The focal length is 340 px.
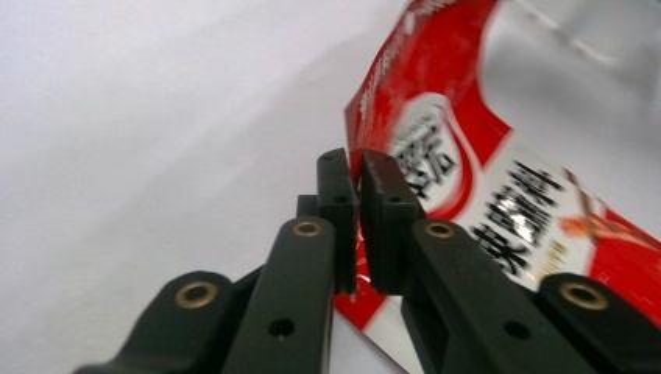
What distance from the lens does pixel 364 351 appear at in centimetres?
12.1

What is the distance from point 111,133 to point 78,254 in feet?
0.169

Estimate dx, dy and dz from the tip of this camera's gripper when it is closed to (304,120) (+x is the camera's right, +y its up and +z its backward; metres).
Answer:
(-0.018, 0.029, -0.061)

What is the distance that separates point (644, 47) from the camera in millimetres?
294

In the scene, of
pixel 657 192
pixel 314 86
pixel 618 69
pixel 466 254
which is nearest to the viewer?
pixel 466 254

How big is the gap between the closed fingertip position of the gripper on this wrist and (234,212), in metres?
0.053

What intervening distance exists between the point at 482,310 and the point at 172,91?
15.6cm

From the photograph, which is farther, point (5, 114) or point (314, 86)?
point (314, 86)

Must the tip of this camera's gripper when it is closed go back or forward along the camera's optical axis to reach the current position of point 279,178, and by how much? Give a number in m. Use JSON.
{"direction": "forward", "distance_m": 0.040}

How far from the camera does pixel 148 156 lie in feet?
0.449

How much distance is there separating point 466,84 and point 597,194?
0.104 metres

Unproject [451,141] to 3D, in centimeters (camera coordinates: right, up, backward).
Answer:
(6.4, 2.5, -17.9)

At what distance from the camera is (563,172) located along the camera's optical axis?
7.36 inches

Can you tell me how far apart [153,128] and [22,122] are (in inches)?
1.81

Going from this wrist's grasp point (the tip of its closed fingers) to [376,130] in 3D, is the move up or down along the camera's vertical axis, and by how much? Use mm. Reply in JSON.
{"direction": "up", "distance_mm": 19}

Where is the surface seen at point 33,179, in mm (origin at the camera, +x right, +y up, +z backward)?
(-107, 3, -121)

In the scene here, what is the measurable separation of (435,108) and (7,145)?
187 mm

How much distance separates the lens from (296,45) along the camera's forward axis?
0.645 feet

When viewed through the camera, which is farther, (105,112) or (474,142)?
(474,142)

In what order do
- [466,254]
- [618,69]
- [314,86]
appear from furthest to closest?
[618,69] > [314,86] > [466,254]

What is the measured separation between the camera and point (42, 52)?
0.488ft

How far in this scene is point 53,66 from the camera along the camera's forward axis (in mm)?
147

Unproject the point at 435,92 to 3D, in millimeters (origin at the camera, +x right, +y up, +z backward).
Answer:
(56, 51, -181)

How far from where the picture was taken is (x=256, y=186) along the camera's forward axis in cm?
14.3

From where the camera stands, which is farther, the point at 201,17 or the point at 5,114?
the point at 201,17

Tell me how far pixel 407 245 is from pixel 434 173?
0.095m

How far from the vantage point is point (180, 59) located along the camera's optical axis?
168mm
